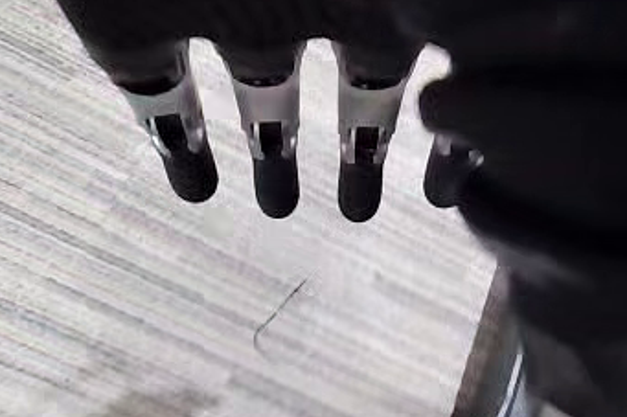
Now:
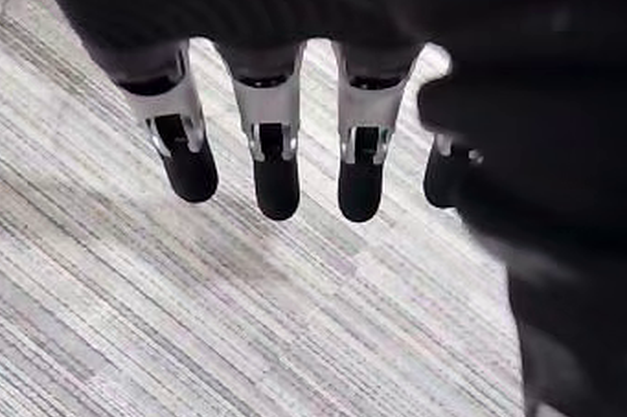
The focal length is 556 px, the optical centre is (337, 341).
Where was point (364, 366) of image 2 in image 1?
hidden
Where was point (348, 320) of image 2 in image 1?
hidden
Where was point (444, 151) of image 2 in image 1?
on the gripper
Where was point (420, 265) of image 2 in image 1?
hidden
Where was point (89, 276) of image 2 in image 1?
out of view
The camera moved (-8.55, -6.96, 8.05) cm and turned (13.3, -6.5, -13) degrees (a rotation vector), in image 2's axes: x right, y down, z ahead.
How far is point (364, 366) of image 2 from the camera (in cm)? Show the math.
In image 1: hidden, so can't triangulate
Depth by eye ≈ 60.1 cm
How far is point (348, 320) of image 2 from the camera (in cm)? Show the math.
In image 1: hidden, so can't triangulate
Depth by eye ≈ 61.7 cm
